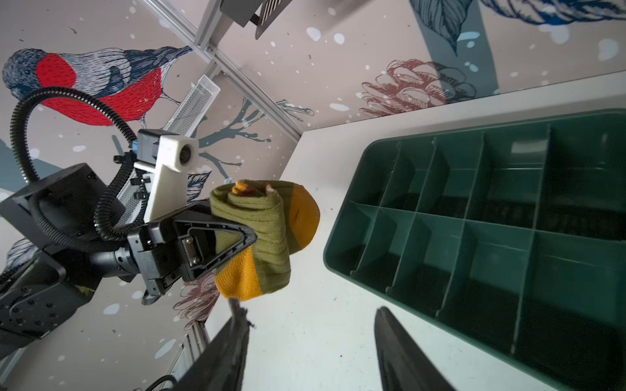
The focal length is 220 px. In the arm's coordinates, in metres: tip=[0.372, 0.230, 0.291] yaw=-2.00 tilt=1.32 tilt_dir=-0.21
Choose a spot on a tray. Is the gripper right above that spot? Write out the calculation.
Tray: pixel (454, 134)
Spot straight below the gripper: (474, 377)
Gap right in the image ≈ 0.110 m (as if seen from straight overhead; perspective puts the point's pixel left of the landing spot)
Gap up in the image ≈ 0.242 m
Image right, in the arm's axes = (cos(yaw), sin(yaw)) = (cos(-2.00), sin(-2.00)) = (-0.416, -0.909)
Image up, in the arm's axes = (-sin(yaw), cos(yaw)) = (0.909, -0.416)
Move = gap right × image right + gap up × image up = 0.110 × (-0.416, -0.909) + 0.242 × (0.909, -0.416) = (0.174, -0.201) m
Goal = tip + move = (0.372, 0.230) + (0.174, -0.201) = (0.546, 0.029) m
Length of the move = √(0.174² + (-0.201)²) = 0.266 m
Lined up (within 0.02 m)? 0.266 ≥ 0.02, so no
